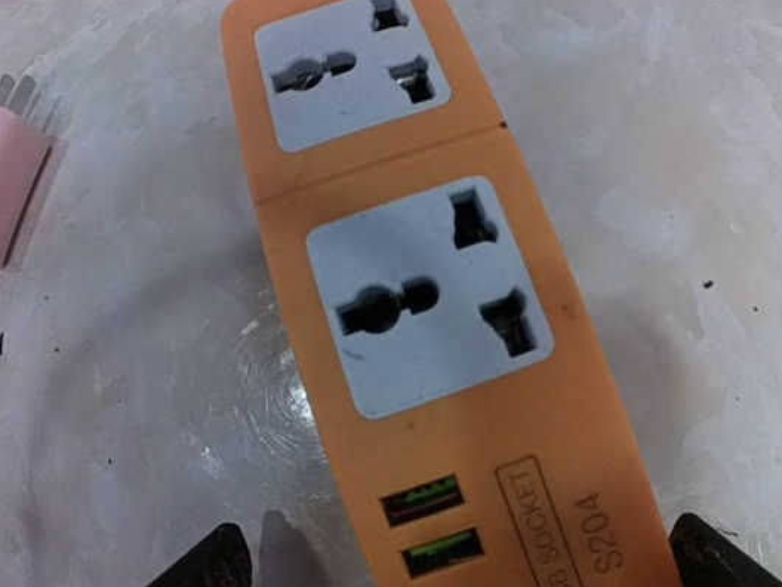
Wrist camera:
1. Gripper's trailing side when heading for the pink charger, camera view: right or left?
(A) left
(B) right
B
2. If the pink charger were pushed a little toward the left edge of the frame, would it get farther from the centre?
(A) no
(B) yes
B
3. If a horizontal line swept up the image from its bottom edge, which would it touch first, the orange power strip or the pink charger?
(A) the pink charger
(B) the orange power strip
B
